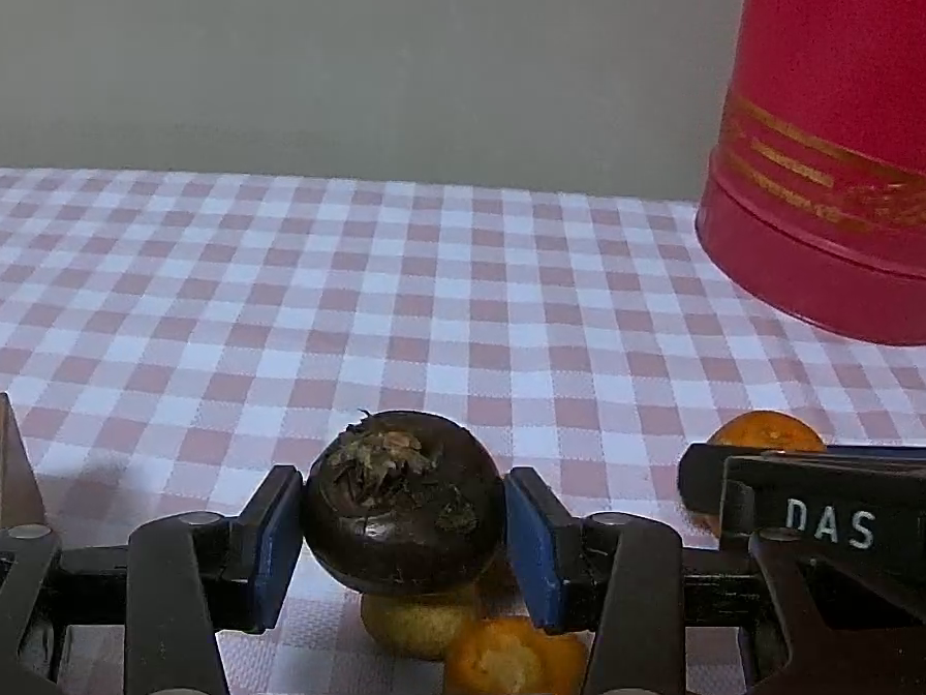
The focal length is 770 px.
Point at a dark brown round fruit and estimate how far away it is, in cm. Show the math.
Location: (402, 501)
Edges: (402, 411), (402, 596)
Size in pixels = 596 - 411 = 185 px
Actual size: about 3.5 cm
Depth = focal length * actual size / size in pixels = 770 * 3.5 / 185 = 14.6 cm
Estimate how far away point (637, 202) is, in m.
0.398
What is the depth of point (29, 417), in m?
0.243
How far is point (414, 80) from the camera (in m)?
0.407
